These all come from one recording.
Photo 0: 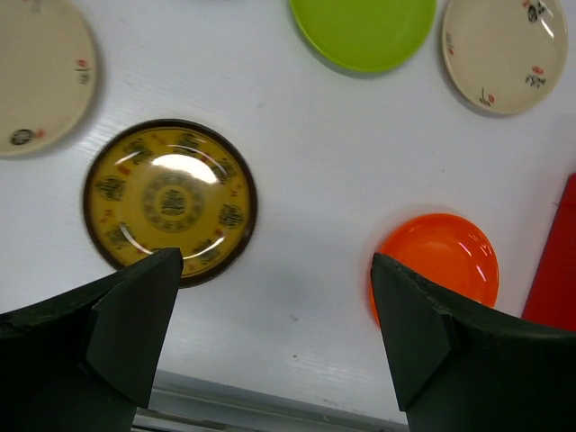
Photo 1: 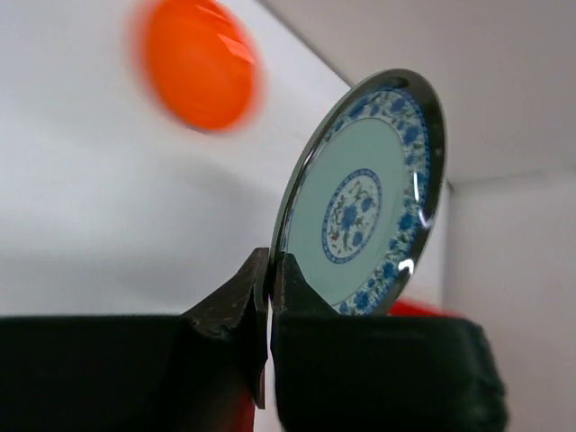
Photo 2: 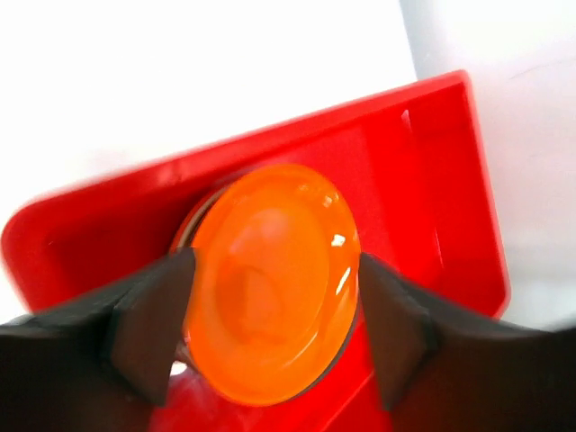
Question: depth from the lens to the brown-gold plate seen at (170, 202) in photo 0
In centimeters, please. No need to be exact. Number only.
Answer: 32

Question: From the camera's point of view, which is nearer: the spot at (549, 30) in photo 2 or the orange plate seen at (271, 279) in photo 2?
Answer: orange plate seen at (271, 279) in photo 2

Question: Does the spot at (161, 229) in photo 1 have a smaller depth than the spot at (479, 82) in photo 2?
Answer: Yes

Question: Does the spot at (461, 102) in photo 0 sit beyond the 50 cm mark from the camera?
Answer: No

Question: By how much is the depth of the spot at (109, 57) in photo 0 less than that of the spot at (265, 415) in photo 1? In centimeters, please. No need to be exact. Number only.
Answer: 10

